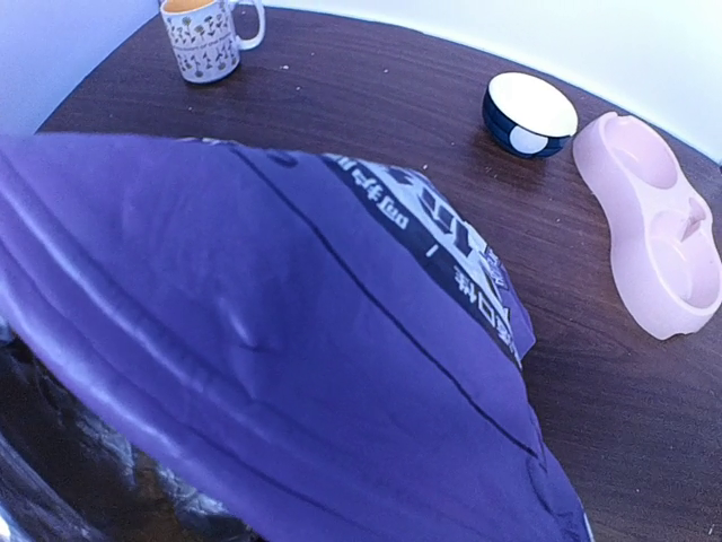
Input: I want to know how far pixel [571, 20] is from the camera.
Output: That's 44 cm.
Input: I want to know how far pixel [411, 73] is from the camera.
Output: That's 48 cm.
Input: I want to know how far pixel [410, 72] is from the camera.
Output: That's 48 cm.
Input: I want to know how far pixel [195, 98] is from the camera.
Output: That's 44 cm.
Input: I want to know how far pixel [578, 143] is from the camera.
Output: That's 43 cm.
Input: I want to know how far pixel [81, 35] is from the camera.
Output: That's 46 cm.
